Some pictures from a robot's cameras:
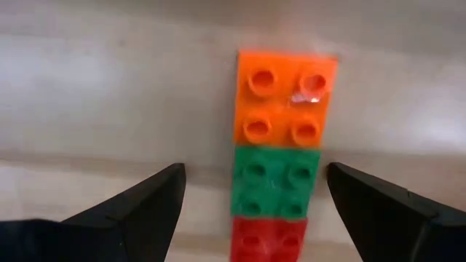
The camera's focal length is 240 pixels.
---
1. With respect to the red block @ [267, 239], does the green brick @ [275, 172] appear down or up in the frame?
up
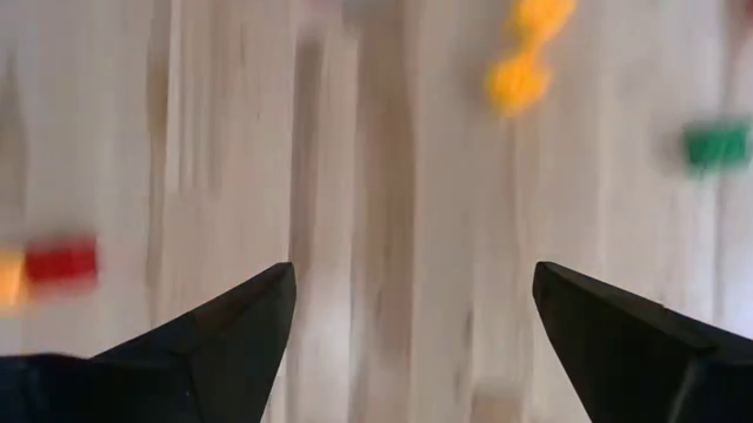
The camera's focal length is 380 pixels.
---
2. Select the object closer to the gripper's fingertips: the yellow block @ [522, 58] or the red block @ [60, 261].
yellow block
